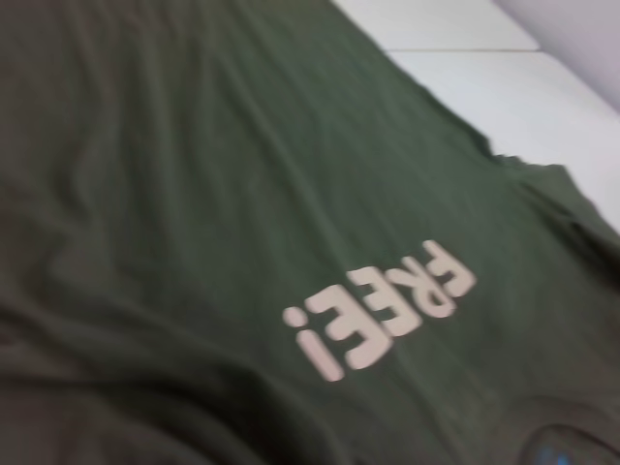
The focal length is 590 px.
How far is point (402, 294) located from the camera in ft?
1.336

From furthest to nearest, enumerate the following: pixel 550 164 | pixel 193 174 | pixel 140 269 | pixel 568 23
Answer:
pixel 568 23, pixel 550 164, pixel 193 174, pixel 140 269

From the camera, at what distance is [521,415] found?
378mm

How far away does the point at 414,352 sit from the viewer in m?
0.376

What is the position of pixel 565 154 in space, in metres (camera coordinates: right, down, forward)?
(0.298, -0.094, 0.680)

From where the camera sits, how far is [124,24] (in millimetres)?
482

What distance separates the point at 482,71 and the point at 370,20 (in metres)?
0.159

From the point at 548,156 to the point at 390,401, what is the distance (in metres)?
0.428

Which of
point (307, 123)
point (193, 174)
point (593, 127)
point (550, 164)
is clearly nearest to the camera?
point (193, 174)

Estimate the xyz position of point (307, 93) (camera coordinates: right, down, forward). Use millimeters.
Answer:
(3, -129, 530)

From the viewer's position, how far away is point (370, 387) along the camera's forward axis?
34.1 centimetres

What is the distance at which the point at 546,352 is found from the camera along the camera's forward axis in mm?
429

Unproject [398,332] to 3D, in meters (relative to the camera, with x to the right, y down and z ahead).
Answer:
(0.061, 0.062, 0.381)

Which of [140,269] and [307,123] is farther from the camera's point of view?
[307,123]

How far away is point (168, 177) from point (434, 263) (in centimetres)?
20.4

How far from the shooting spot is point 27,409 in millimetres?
248

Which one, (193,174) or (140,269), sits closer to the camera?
(140,269)

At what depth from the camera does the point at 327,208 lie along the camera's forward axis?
17.11 inches

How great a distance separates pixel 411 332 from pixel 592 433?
13.7 cm

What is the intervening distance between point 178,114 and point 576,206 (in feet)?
1.295

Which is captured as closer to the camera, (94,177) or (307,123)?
(94,177)

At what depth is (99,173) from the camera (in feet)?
1.179

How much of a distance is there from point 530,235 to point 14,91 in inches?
16.44
